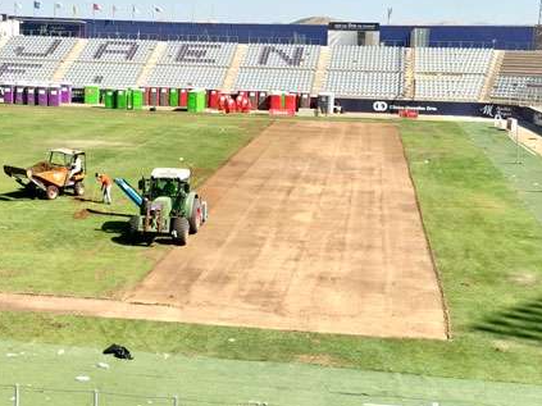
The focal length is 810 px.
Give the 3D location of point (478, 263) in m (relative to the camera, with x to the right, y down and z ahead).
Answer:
(6.84, 1.97, 27.53)

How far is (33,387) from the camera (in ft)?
48.0

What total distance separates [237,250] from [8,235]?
8261 millimetres

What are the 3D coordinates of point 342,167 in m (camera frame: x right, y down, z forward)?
(4.16, -2.11, 47.67)

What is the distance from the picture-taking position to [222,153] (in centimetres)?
5084

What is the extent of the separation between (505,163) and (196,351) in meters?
37.0

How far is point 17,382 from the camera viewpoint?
16304mm

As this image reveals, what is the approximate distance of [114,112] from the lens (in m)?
77.4

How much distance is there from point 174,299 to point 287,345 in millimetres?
4364

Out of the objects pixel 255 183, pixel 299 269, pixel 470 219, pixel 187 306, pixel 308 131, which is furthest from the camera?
pixel 308 131

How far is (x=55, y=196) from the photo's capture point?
3542 cm

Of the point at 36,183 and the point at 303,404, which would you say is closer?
the point at 303,404

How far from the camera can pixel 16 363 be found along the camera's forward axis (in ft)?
57.0

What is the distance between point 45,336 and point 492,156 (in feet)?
133

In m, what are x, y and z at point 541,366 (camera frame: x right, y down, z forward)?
(6.00, 3.64, 18.76)

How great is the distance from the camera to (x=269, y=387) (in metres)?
16.8

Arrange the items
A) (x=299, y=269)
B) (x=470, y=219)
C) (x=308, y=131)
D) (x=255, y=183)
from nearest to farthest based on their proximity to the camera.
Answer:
(x=299, y=269)
(x=470, y=219)
(x=255, y=183)
(x=308, y=131)

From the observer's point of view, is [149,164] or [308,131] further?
[308,131]

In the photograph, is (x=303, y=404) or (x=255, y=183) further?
(x=255, y=183)

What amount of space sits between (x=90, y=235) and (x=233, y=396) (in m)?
14.5

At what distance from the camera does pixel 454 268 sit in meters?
26.8

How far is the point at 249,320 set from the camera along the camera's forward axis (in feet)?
69.0

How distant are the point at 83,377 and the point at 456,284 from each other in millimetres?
12467
